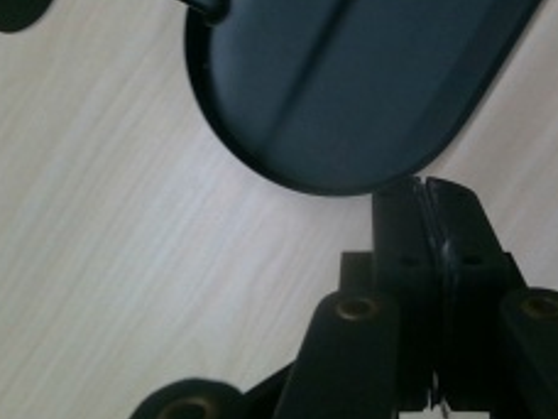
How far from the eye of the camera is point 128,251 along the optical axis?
32.4cm

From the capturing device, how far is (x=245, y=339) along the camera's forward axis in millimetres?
320

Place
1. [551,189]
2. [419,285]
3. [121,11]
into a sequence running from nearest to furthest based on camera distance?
1. [419,285]
2. [551,189]
3. [121,11]

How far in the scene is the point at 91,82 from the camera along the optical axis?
0.313 meters

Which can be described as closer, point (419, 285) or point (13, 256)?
point (419, 285)

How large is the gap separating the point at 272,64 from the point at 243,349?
164 mm

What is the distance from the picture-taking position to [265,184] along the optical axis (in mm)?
304

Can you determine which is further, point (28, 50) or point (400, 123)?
point (28, 50)

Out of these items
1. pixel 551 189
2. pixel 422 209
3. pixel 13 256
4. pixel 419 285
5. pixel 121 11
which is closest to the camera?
pixel 419 285

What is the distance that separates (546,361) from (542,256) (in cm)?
25.5

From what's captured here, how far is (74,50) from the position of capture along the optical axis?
1.024 ft

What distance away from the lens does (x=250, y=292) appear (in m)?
0.315

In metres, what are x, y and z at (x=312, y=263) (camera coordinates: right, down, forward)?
(0.020, 0.031, 0.306)

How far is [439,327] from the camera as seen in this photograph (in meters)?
0.081

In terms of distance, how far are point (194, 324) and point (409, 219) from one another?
24.7 centimetres

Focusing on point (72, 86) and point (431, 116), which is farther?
point (72, 86)

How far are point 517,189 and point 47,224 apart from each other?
0.268m

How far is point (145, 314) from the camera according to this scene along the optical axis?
1.078 ft

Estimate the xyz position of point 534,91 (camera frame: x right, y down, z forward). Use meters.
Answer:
(0.140, -0.065, 0.272)

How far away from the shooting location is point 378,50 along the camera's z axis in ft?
0.926

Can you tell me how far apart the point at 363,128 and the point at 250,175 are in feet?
0.224

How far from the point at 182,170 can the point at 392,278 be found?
24.2 cm

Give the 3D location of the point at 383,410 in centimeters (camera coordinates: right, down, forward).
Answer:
(1.1, 2.1, 5.5)
